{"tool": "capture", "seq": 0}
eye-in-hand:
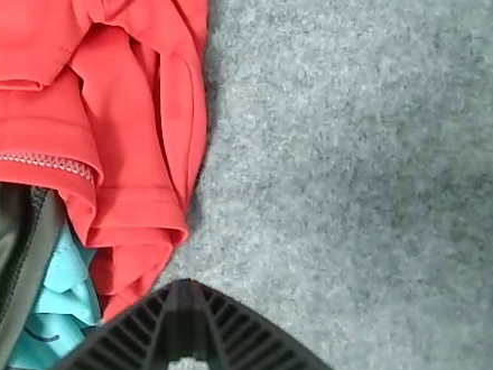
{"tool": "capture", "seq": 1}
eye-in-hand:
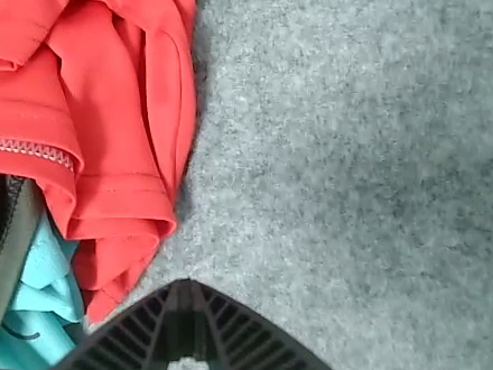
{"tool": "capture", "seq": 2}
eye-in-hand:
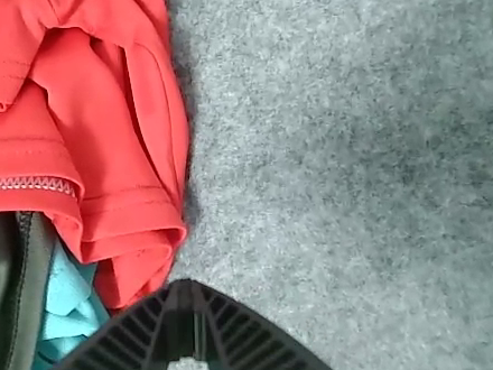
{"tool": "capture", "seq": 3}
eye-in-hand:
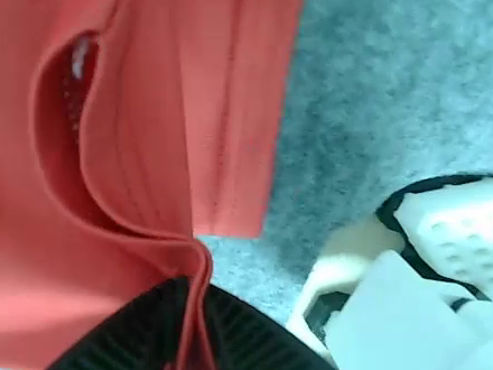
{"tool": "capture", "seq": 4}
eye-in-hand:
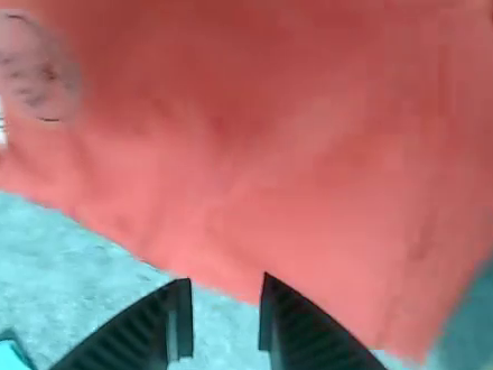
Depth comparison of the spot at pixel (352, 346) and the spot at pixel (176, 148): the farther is the spot at pixel (176, 148).
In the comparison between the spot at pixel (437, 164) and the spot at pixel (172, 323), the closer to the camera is the spot at pixel (172, 323).
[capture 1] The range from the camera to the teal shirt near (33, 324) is 8.1 in.
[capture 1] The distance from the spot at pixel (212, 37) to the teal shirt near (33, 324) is 5.7 in.
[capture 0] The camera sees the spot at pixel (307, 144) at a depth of 9.2 in.
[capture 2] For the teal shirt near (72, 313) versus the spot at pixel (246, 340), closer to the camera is the spot at pixel (246, 340).
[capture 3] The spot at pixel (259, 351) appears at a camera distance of 4.0 in.
